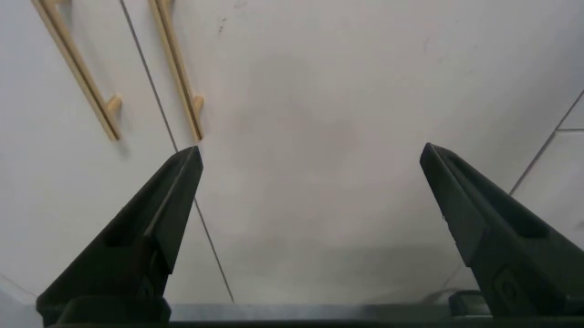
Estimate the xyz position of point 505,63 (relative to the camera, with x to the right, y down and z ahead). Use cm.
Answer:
(17.0, -8.2, 23.1)

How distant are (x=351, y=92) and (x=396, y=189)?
14.5cm

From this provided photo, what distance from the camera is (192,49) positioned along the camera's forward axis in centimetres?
22.4

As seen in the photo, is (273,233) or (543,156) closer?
(543,156)

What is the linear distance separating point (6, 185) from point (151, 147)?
0.659 feet

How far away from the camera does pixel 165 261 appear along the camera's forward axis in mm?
90

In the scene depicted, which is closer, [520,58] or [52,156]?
[520,58]

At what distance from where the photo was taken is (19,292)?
571 millimetres

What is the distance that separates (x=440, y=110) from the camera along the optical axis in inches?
10.25

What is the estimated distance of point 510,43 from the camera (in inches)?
8.63

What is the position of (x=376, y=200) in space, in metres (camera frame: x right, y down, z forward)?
(0.103, 0.039, 0.352)

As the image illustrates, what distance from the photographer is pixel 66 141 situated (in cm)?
28.9

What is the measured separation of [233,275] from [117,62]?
0.39m

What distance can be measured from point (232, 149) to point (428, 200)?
0.24m

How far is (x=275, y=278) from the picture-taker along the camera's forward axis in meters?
0.52

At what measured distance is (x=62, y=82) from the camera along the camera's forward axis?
243 millimetres

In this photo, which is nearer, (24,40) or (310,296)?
(24,40)
